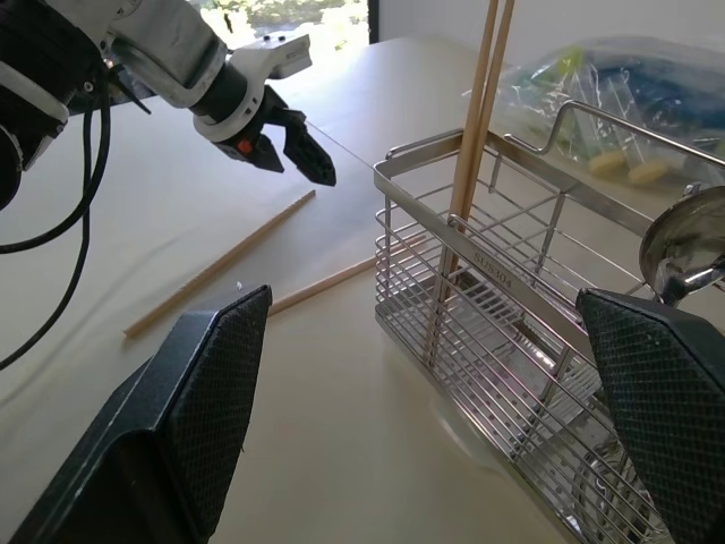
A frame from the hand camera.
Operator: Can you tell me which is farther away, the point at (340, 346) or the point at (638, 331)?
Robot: The point at (340, 346)
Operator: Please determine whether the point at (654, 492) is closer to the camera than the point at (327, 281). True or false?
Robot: True
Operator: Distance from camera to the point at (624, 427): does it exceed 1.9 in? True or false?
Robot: True
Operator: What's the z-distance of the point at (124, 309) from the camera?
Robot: Approximately 15.0 in
